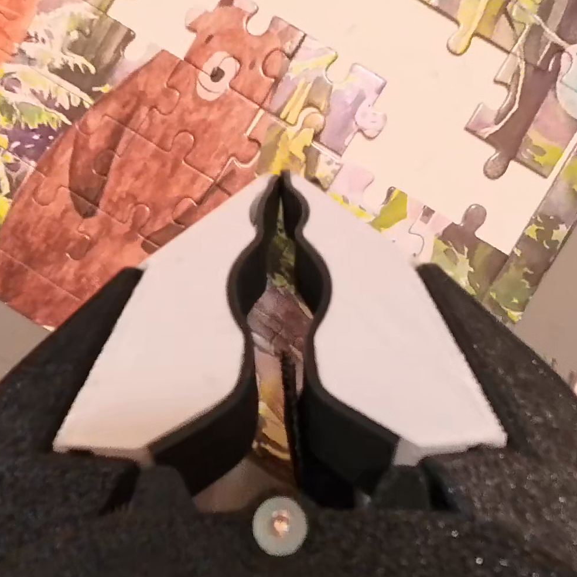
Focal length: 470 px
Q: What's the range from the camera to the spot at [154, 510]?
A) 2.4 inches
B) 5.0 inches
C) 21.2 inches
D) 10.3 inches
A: A)
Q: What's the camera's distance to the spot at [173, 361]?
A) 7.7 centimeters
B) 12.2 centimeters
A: A)
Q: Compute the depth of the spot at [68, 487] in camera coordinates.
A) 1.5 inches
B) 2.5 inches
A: B)
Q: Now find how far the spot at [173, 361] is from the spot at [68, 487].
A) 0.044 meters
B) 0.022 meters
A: B)
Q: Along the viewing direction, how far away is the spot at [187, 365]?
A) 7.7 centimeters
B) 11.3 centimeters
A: A)
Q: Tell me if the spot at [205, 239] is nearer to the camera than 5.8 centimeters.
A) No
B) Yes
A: A)
